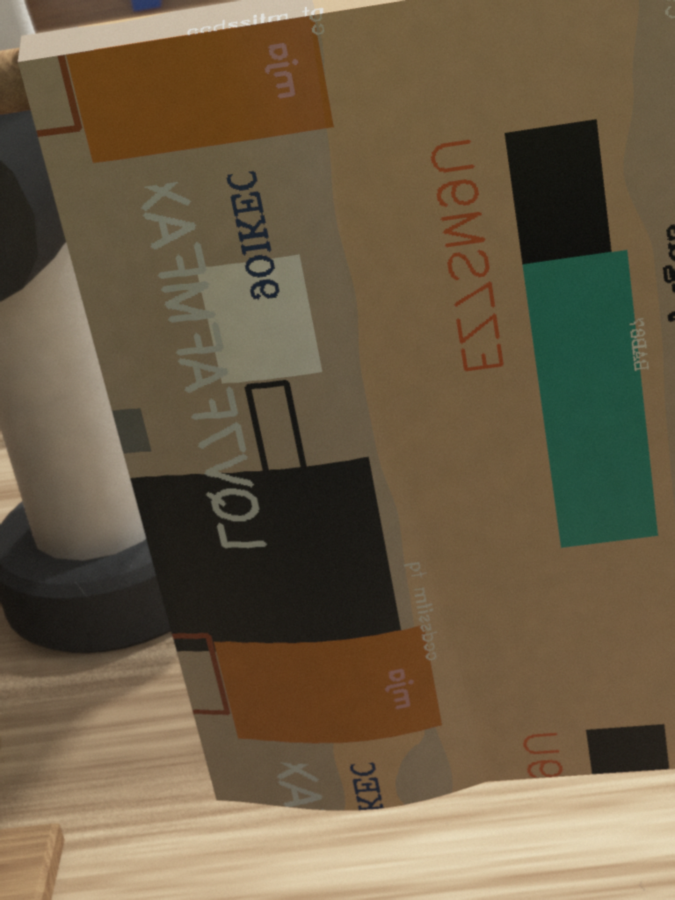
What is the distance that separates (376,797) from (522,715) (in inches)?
1.88

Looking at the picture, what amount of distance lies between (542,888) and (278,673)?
15.8 centimetres

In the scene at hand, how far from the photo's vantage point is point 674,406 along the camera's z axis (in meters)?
0.473

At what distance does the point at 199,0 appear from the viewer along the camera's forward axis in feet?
8.799

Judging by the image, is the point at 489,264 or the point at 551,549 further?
the point at 551,549

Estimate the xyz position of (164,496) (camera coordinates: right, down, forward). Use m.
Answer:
(-0.045, 0.012, 0.496)

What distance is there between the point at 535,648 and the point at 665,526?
0.051 m

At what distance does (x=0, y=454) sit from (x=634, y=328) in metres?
0.533

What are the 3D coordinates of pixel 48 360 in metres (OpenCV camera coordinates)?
(-0.111, -0.034, 0.730)

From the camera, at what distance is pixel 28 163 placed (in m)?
0.675

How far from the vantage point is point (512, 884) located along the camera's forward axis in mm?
627

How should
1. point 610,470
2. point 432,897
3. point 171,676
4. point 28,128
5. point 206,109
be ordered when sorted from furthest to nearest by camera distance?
point 171,676 → point 28,128 → point 432,897 → point 610,470 → point 206,109

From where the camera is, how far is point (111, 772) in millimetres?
712

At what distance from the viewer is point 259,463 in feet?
1.592

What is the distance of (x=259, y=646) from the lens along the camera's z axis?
51.5 cm

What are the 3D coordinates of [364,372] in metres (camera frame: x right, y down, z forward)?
(0.007, -0.019, 0.472)

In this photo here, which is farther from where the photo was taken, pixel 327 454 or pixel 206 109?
pixel 327 454

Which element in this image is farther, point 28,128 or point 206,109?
point 28,128

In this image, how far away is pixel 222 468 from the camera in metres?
0.488

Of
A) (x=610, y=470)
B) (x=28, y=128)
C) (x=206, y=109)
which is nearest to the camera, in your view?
(x=206, y=109)

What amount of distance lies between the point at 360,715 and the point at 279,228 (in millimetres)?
143

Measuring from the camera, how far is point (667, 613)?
50.2 cm

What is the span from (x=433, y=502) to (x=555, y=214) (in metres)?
0.084
